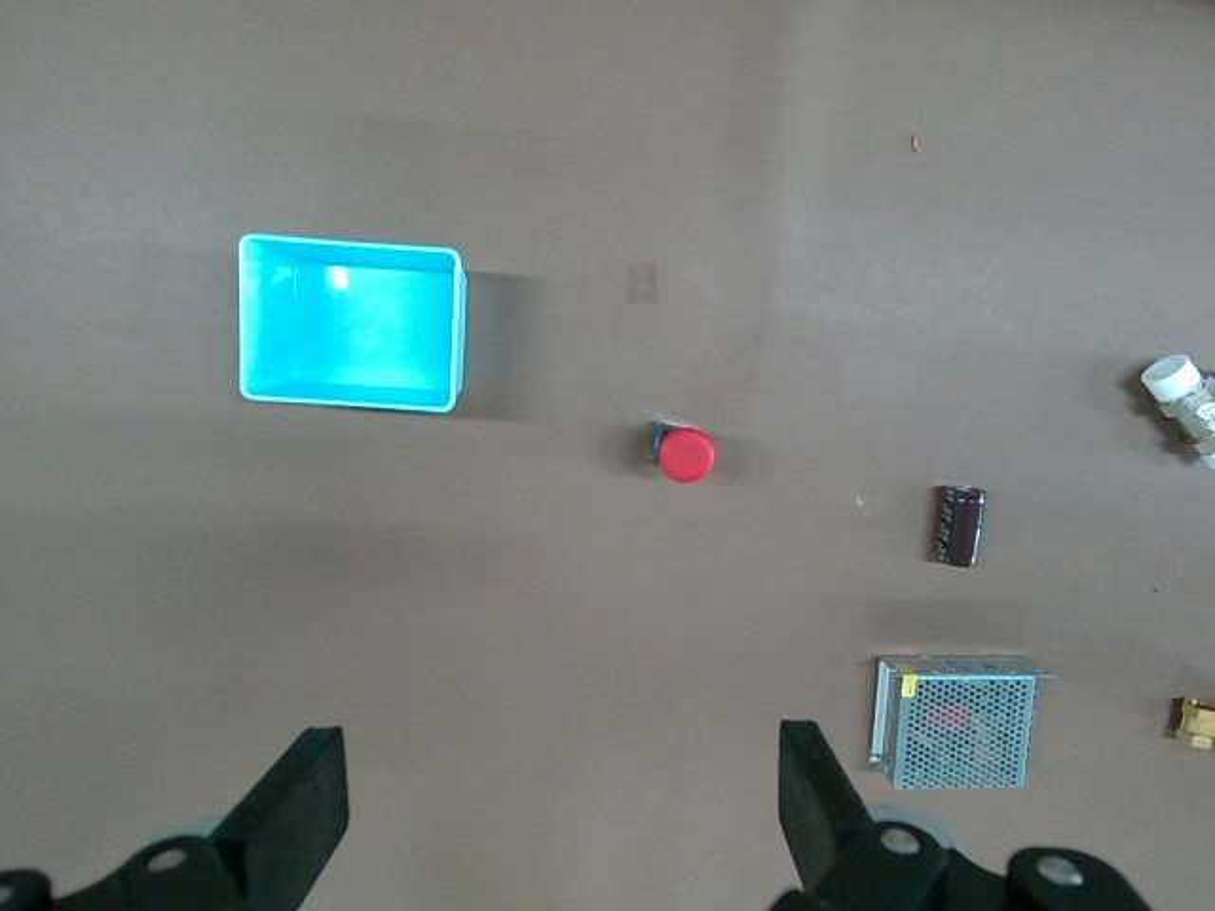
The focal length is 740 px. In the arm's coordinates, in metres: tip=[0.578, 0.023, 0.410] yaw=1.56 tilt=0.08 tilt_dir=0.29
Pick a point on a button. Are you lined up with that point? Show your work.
Button: at (684, 452)
Spot straight below the gripper: (587, 454)
Error right in the image ≈ 0.067 m
Error up in the image ≈ 0.012 m
Image right, in the arm's axes = (cos(yaw), sin(yaw)) = (cos(1.56), sin(1.56)) = (0.011, 1.000)
Image up, in the arm's axes = (-sin(yaw), cos(yaw)) = (-1.000, 0.011)
Move = error right × image right + error up × image up = 0.067 × (0.011, 1.000) + 0.012 × (-1.000, 0.011) = (-0.011, 0.067) m
New position = tip + move = (0.578, 0.023) + (-0.011, 0.067) = (0.567, 0.090) m
Length of the move = √((-0.011)² + 0.067²) = 0.068 m
Lined up (within 0.02 m)? 0.068 ≥ 0.02, so no
